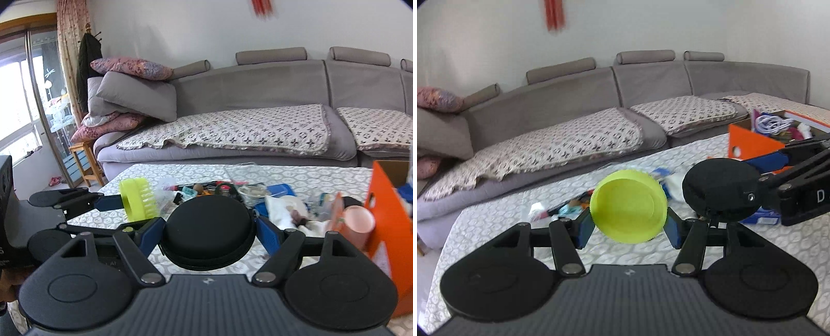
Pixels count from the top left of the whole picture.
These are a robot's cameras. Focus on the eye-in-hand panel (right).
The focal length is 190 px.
If I'm looking through this camera, how far away is point [552, 66]? Round it.
=> 127 centimeters
Camera distance of point [713, 28]? Round it.
=> 165 centimeters
Which is more close to camera, the lime-green round plastic lid located at [628, 205] or point [669, 78]?
=> the lime-green round plastic lid located at [628, 205]
